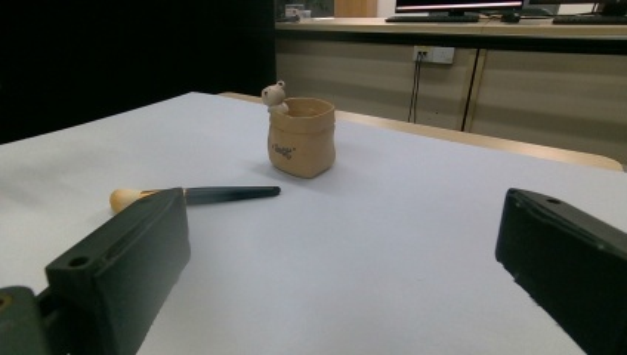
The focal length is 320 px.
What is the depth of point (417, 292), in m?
0.23
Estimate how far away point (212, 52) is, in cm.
120.6
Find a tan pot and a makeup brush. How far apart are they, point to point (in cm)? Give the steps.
Tan pot: at (300, 147), depth ≈ 36.0 cm
Makeup brush: at (198, 195), depth ≈ 33.3 cm
Gap in the image plane ≈ 11.8 cm
Depth gap = 36.0 - 33.3 = 2.7 cm
Total distance = √(gap in the image plane² + depth gap²) = √(11.8² + 2.7²) = 12.1 cm
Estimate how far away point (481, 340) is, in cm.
19.7
